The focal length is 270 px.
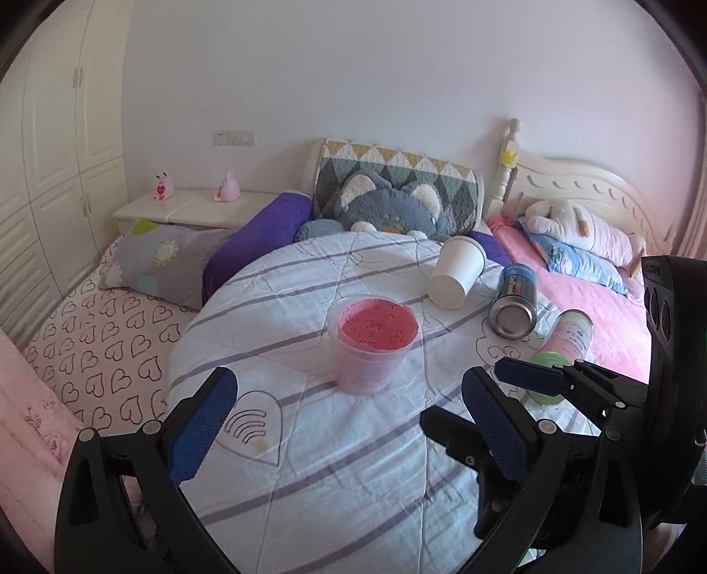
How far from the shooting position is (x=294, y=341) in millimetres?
264

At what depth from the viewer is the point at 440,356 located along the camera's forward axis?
10.79 inches

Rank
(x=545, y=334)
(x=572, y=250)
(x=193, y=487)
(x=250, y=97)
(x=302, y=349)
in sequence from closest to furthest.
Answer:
(x=193, y=487) < (x=302, y=349) < (x=545, y=334) < (x=572, y=250) < (x=250, y=97)

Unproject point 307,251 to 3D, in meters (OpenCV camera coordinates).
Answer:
(-0.060, -0.060, 0.407)

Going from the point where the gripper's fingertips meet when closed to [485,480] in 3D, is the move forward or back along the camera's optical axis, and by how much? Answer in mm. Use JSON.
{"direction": "back", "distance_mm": 58}

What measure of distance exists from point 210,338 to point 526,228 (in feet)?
4.13

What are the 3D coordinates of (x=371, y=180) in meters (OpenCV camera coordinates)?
(0.087, -0.402, 0.937)

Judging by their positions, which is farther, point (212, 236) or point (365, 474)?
point (212, 236)

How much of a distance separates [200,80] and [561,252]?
1.90m

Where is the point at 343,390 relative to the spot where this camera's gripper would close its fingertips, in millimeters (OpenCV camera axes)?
(-3, 52, 96)

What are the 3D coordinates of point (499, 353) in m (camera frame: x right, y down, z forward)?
(0.181, 0.075, 0.284)

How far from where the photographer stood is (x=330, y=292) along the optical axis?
335mm

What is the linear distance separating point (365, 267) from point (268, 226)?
1.588ft

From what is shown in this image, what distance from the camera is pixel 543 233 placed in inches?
36.32

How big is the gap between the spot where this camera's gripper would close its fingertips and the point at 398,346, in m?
0.09

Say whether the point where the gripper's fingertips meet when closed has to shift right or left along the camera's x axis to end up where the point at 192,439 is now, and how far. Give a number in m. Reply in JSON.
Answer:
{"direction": "left", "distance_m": 0.050}

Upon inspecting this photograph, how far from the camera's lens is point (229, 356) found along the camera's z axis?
23.5 cm

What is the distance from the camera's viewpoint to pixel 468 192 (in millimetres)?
993

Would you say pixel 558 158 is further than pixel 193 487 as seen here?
Yes

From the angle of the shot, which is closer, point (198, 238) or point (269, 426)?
point (269, 426)

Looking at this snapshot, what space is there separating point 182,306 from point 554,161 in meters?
1.74

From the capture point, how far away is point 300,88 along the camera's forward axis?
3.190 feet

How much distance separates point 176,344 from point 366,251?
0.30 meters

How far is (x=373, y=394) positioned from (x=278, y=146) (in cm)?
126.4

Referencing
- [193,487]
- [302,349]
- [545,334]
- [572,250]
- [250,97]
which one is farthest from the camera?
[250,97]

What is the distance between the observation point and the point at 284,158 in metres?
1.18

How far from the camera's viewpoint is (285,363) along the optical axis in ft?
0.79
